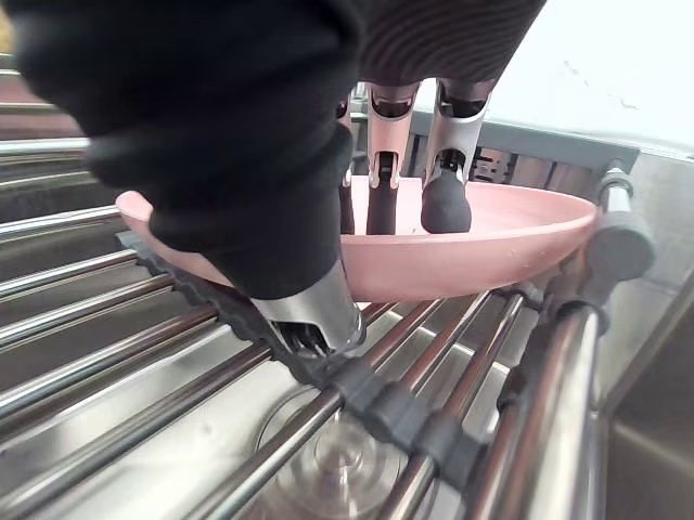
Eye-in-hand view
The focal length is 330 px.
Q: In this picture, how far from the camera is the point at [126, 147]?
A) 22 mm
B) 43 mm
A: B
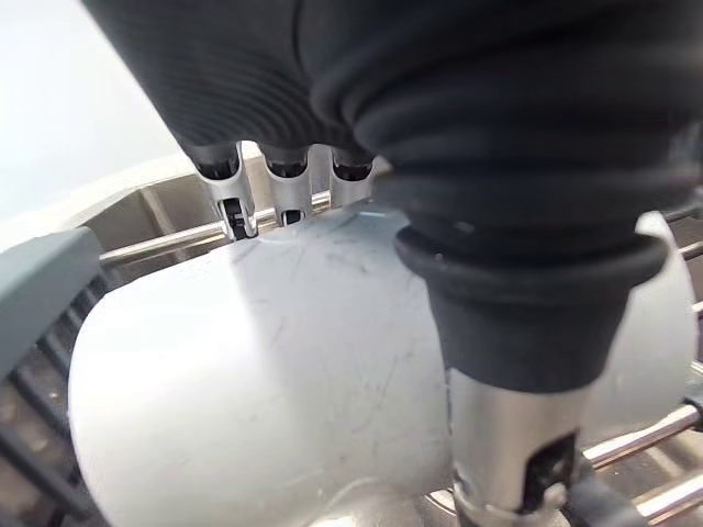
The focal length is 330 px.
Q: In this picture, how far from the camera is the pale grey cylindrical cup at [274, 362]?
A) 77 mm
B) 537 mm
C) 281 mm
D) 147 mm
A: A
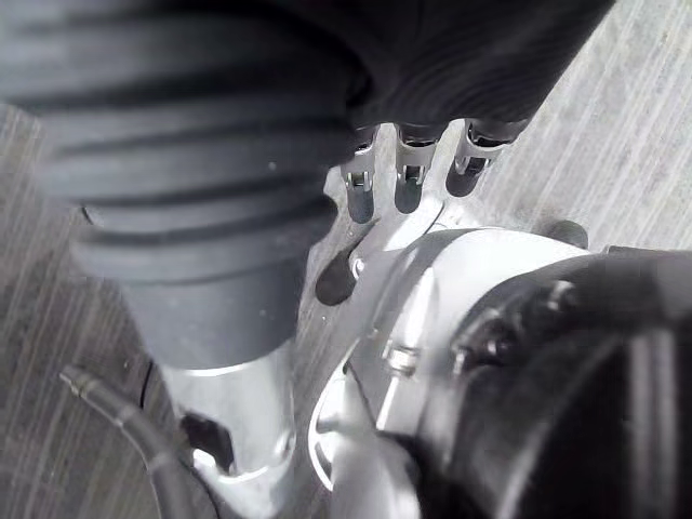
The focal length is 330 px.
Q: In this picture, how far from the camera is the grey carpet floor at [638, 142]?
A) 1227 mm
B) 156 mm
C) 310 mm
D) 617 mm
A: D
